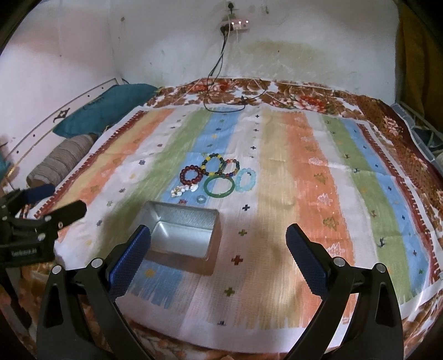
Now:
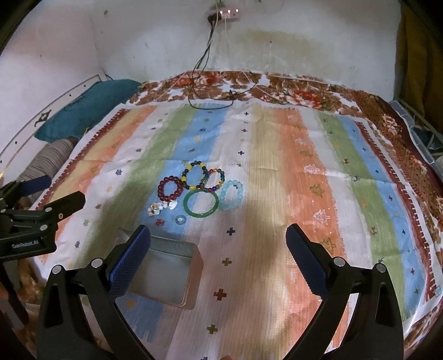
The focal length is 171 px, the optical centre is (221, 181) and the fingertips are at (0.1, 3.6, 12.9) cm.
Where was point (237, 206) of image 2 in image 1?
[251, 188]
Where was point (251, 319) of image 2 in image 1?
[265, 285]
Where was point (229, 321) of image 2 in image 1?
[246, 284]
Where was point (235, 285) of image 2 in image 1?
[250, 252]
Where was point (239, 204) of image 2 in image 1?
[252, 187]
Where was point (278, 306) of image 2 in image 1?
[290, 273]
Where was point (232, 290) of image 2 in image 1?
[248, 257]
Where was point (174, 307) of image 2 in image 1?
[193, 274]
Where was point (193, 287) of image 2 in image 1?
[213, 252]
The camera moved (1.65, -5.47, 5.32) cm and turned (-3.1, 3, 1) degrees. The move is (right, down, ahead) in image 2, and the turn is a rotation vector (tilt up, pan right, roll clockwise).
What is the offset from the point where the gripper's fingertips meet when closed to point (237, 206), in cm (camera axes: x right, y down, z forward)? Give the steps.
Match in image 1: (251, 188)
Lens distortion: small
Corrected for the turn = (251, 188) rotated by (3.1, -3, -1) degrees = (242, 178)
Disparity in y = 178 - 206 = -28 px
Pixels from centre = 178 - 181 = -3 px
Depth = (focal length · move down - pixels from centre · move ahead) / disparity = (171 · (-5.47) - (-3) · 5.32) / (-28) = (-935.37 - (-15.96)) / (-28) = -919.41 / (-28) = 32.8 cm
Right of the camera = (x - centre x) · depth / focal length = (237 - 221) · 32.8 / 171 = 3.1 cm
Down from the camera = (y - centre y) · depth / focal length = (206 - 181) · 32.8 / 171 = 4.8 cm
Offset = (right, down, depth) - fingertips = (3.1, 4.8, 32.8) - (0.1, 3.6, 12.9) = (3.0, 1.2, 19.9) cm
Would closing now pinch that exact spot? no
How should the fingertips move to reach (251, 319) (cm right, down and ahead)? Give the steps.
Match in image 1: (265, 285)
Lens distortion: too large to triangulate
Depth ≈ 18.4 cm
Right of the camera ≈ 4.4 cm
Down from the camera ≈ 20.2 cm
Offset = (right, down, depth) - fingertips = (4.4, 20.2, 18.4) - (0.1, 3.6, 12.9) = (4.3, 16.6, 5.5) cm
Would closing now pinch that exact spot? no
